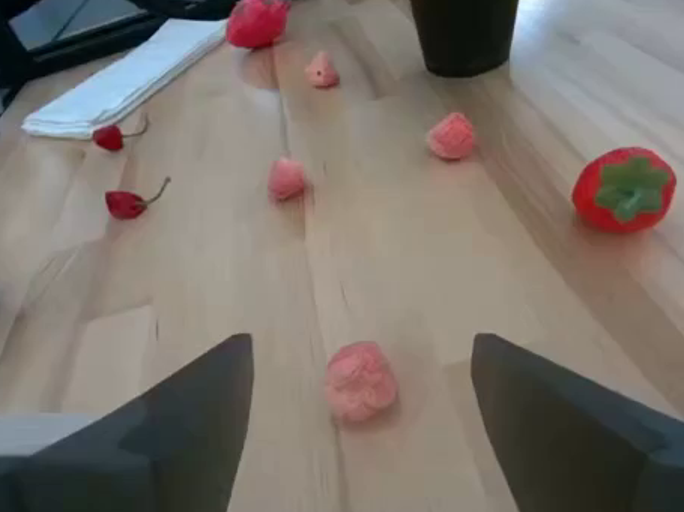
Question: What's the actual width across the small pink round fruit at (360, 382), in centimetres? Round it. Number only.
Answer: 3

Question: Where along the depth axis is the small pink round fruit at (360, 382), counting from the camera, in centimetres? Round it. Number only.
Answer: 19

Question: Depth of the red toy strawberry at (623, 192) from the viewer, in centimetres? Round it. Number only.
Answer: 21

